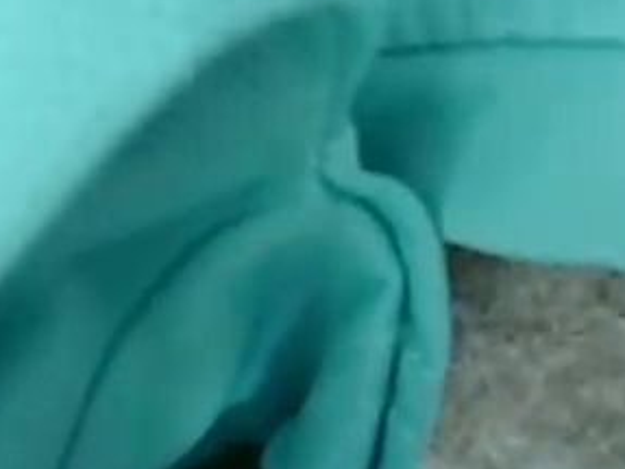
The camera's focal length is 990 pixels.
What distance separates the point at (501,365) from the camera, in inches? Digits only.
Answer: 4.4
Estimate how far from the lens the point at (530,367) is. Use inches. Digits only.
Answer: 4.5
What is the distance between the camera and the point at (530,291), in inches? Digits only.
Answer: 4.2
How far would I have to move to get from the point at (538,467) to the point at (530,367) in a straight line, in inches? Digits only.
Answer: 0.7
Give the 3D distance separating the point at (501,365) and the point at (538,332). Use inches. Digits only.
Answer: 0.2
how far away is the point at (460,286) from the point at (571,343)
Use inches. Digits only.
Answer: 0.7
